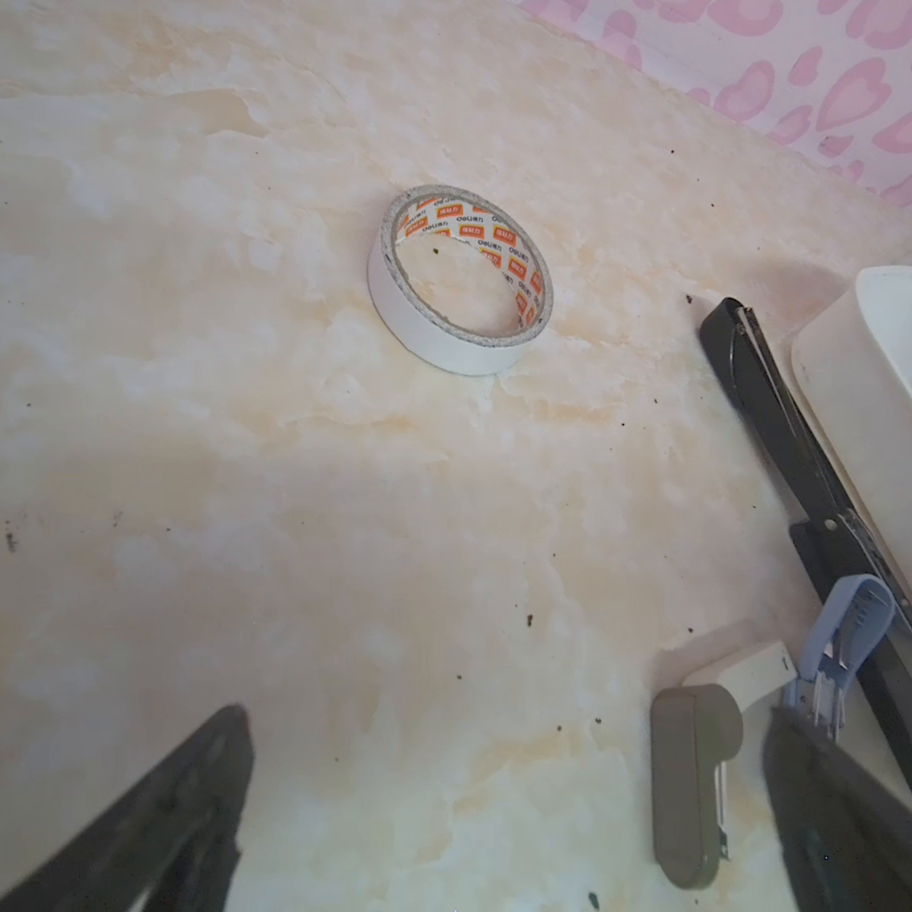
The tape roll at pixel (x=435, y=210) — depth, in mm? The camera depth at the tape roll at pixel (x=435, y=210) is 279 millimetres.
Does the tape roll at pixel (x=435, y=210) appear on the left or right relative to the tool tip? From the hand's current position, the tape roll at pixel (x=435, y=210) is to the left.
What up/down adjustment of the end effector, in its own frame, centers it on the tape roll at pixel (x=435, y=210), in mm? In the gripper frame, the vertical correction needed to align with the tape roll at pixel (x=435, y=210) is 57 millimetres up.
